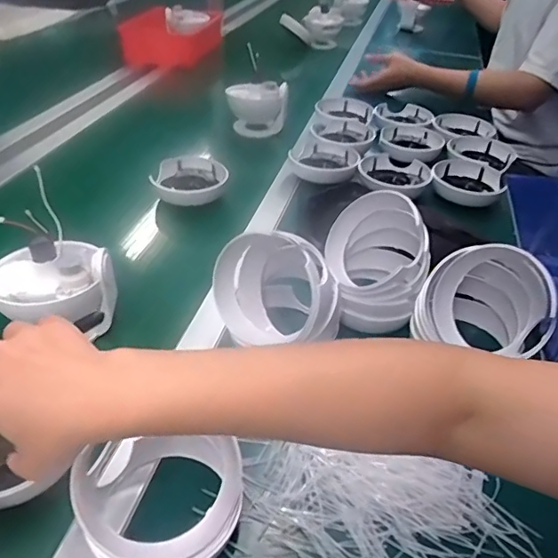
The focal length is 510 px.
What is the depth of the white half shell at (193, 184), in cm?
80.9
